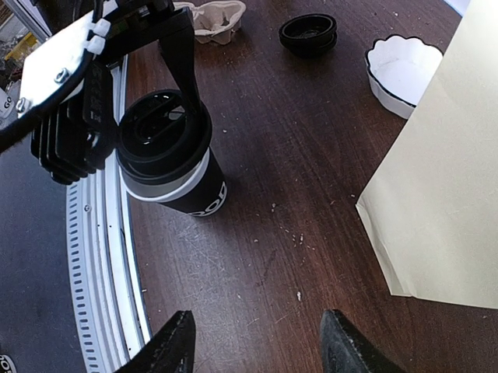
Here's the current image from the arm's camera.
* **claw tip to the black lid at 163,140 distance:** 6 in
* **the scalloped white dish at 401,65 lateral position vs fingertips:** Right 9 in
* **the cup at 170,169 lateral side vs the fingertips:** Left
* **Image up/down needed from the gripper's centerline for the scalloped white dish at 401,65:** Up
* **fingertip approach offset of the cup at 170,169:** 5 in
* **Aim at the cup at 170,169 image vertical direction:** Up
